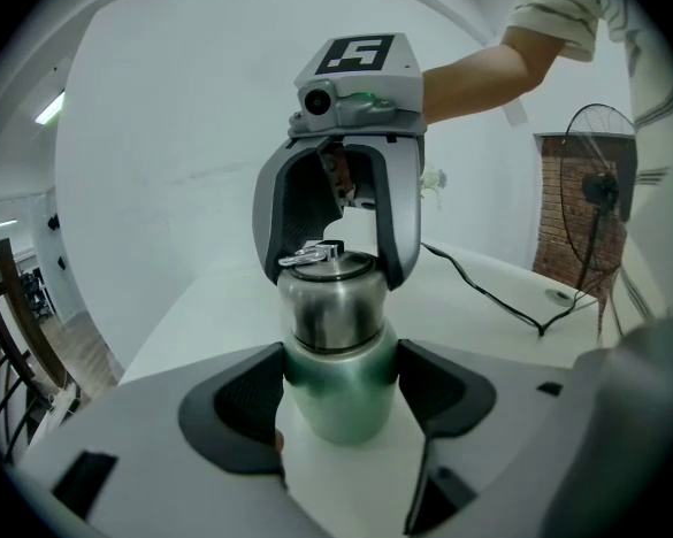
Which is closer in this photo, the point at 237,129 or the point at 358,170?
the point at 358,170

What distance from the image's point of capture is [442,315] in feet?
0.864

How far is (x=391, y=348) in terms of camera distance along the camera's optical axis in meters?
0.097

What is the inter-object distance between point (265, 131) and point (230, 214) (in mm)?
246

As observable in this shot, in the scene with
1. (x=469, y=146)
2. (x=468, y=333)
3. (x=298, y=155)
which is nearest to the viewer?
(x=298, y=155)

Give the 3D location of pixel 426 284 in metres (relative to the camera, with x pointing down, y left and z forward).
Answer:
(0.035, -0.193, 0.350)

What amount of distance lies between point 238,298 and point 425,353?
358mm

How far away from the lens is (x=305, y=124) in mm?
106

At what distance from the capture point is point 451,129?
515mm

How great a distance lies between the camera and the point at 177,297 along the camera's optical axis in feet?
1.437

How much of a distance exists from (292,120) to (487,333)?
0.360 m

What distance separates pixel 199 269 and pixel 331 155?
519 millimetres

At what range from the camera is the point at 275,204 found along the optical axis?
0.103 meters

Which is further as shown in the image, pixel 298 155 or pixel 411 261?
pixel 298 155

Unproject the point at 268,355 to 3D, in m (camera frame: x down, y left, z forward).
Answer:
(0.048, 0.037, 0.087)

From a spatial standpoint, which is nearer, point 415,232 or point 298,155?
point 415,232

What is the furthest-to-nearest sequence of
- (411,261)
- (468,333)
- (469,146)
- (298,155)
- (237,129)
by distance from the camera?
(469,146), (237,129), (468,333), (298,155), (411,261)

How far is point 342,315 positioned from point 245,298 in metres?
0.322

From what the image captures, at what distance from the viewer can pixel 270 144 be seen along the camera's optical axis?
1.266ft

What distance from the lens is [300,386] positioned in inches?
3.83

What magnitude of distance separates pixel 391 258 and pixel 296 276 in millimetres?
50

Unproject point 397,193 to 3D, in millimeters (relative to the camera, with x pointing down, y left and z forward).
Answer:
(-41, -33, 86)

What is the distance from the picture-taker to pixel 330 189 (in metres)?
0.146
